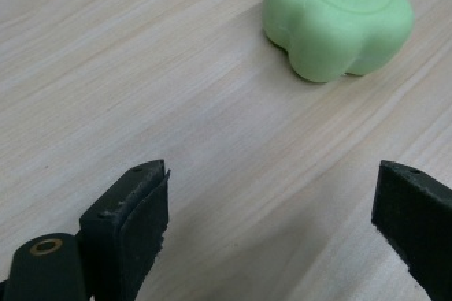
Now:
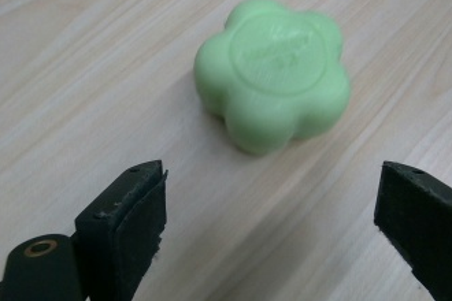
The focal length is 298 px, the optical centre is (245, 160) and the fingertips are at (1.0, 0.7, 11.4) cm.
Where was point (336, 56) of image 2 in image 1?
out of view
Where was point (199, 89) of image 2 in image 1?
[267, 16]
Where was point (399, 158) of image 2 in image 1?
[435, 112]
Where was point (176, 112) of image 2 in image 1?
[237, 41]
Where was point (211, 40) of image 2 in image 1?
out of view
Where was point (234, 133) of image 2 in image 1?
[299, 55]
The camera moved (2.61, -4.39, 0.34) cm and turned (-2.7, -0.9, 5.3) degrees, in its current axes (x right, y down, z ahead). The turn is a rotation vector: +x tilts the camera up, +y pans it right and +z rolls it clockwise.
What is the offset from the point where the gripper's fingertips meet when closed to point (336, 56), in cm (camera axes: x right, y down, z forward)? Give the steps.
Same point in image 1: out of view, so can't triangulate
Depth ≈ 11.9 cm
Right of the camera = (x − centre x) × depth ÷ focal length = (336 − 245) × 11.9 ÷ 298 = 3.6 cm
Down from the camera = (y − centre y) × depth ÷ focal length = (56 − 160) × 11.9 ÷ 298 = -4.2 cm
Offset = (right, down, depth) − fingertips = (3.6, -4.2, 11.9) − (1.0, 0.7, 11.4) = (2.6, -4.9, 0.5) cm
Would the fingertips close on that exact spot? no
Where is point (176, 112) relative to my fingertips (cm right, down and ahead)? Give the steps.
Same point in image 1: (237, 41)
Lens distortion: small
Corrected for the turn = (237, 41) rotated by (2.7, 0.9, -5.3) degrees = (230, 26)
Parallax in y = 26 − 112 = -86 px
Pixels from centre = 26 − 160 = -134 px
Depth = (focal length × move down − pixels from centre × move ahead) ÷ parallax = (298 × (-4.39) − (-134) × 0.34) ÷ (-86) = (-1308.22 − (-45.56)) ÷ (-86) = -1262.66 ÷ (-86) = 14.7 cm
Right of the camera = (x − centre x) × depth ÷ focal length = (176 − 245) × 14.7 ÷ 298 = -3.4 cm
Down from the camera = (y − centre y) × depth ÷ focal length = (112 − 160) × 14.7 ÷ 298 = -2.4 cm
Offset = (right, down, depth) − fingertips = (-3.4, -2.4, 14.7) − (1.0, 0.7, 11.4) = (-4.4, -3.1, 3.3) cm
Would the fingertips close on that exact spot? no
